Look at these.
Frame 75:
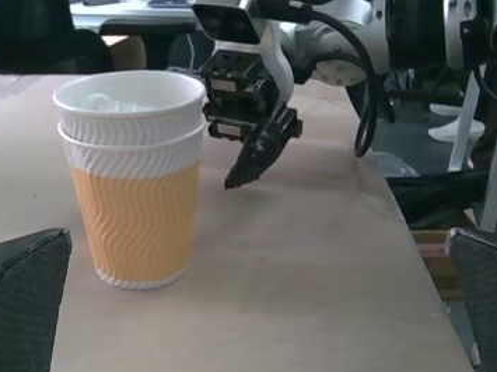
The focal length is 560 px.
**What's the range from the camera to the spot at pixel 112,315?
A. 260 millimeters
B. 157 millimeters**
A

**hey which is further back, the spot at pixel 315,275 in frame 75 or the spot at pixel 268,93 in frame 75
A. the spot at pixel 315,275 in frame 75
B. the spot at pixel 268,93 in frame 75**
B

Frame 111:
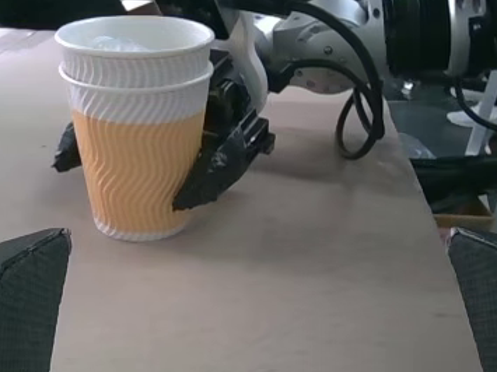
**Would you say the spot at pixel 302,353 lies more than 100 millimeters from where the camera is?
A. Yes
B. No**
A

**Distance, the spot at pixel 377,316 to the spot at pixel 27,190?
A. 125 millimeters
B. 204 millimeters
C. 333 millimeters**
B

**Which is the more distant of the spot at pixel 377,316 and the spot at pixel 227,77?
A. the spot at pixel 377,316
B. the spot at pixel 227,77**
B

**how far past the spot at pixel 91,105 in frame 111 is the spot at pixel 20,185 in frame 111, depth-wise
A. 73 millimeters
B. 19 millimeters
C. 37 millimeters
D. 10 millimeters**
A

